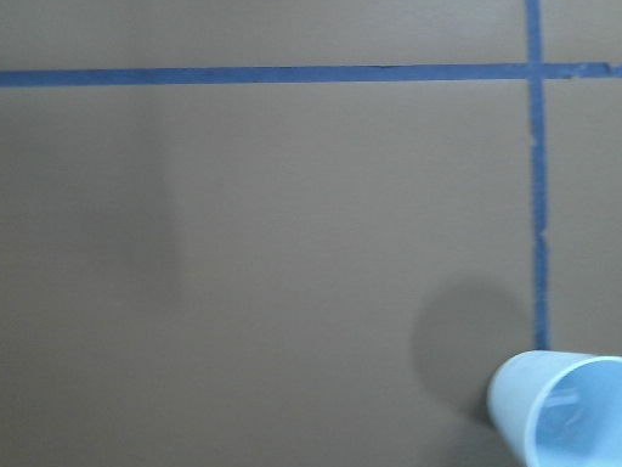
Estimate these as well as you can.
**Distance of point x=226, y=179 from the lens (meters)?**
0.347m

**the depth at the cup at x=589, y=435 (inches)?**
12.7in

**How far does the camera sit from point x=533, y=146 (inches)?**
14.0in

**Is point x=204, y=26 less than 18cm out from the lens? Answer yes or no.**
no

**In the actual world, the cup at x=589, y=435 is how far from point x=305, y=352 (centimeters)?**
17.3cm

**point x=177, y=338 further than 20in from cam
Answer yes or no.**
no

